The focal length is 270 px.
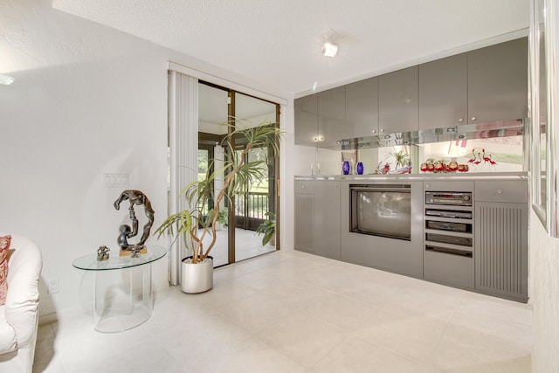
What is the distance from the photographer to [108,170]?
8.14 feet

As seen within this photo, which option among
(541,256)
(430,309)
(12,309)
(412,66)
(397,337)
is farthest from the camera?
(412,66)

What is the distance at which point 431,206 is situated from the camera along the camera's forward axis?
2963mm

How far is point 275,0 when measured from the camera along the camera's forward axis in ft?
6.92

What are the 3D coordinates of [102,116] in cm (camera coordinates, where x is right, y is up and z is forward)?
(-163, 64, 244)

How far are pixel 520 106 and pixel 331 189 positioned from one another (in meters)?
2.18

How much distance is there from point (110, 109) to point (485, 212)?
3752 millimetres

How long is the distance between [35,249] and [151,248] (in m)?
0.86

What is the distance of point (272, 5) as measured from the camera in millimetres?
2174

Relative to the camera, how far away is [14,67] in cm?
204

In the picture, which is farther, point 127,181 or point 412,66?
point 412,66

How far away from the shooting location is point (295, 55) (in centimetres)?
303

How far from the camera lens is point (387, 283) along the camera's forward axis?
295cm

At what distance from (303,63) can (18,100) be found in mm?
2725

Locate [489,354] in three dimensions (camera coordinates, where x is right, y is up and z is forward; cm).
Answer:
(139, -111, 176)

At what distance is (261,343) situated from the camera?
1882 mm

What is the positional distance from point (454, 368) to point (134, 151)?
309cm

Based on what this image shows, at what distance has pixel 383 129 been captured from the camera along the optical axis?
3338mm

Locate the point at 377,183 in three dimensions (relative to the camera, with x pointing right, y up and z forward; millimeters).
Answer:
(1255, 33, 3387)

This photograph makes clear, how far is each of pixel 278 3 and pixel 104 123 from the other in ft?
6.13

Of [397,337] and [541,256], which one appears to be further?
[397,337]

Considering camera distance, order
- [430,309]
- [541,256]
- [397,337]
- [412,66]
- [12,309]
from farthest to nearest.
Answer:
[412,66], [430,309], [397,337], [12,309], [541,256]

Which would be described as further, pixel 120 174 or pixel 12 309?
pixel 120 174
